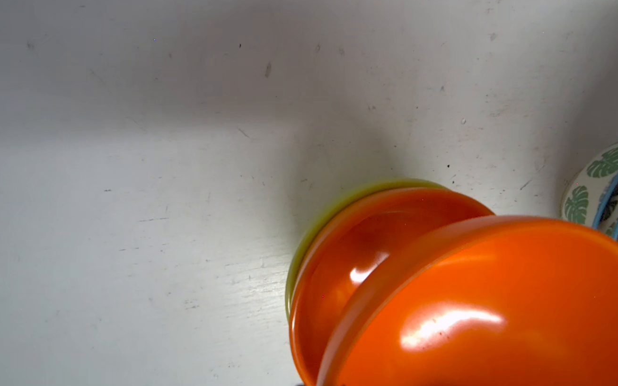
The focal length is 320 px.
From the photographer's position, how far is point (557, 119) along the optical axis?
8.34 inches

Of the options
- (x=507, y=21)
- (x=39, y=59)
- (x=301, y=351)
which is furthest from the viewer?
(x=507, y=21)

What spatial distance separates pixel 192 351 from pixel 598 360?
218 mm

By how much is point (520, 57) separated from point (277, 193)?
17.2 centimetres

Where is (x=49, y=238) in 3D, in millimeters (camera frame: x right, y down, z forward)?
(-149, 26, 189)

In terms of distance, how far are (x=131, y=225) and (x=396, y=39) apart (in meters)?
0.186

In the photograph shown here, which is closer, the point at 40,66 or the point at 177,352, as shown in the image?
the point at 40,66

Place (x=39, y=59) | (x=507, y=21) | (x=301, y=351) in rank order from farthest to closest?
1. (x=507, y=21)
2. (x=39, y=59)
3. (x=301, y=351)

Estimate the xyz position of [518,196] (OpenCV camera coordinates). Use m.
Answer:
(0.149, 0.003, 0.220)

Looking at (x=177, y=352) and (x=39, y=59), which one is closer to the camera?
(x=39, y=59)

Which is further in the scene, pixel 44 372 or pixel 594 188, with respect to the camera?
pixel 44 372

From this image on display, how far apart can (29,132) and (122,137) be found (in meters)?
0.045

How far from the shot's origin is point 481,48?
197 mm

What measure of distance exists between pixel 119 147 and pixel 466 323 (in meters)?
0.195

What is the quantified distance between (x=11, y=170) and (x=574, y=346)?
0.275 metres

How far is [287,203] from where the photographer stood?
0.660ft

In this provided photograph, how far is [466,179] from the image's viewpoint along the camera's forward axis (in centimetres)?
21.3

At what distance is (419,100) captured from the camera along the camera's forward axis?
0.199 meters

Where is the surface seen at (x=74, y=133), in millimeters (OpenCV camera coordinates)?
(-126, -29, 180)

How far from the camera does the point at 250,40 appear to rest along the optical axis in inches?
7.15

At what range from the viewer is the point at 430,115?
20.1cm

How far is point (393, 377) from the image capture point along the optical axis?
0.128 metres

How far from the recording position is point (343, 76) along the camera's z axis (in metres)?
0.191
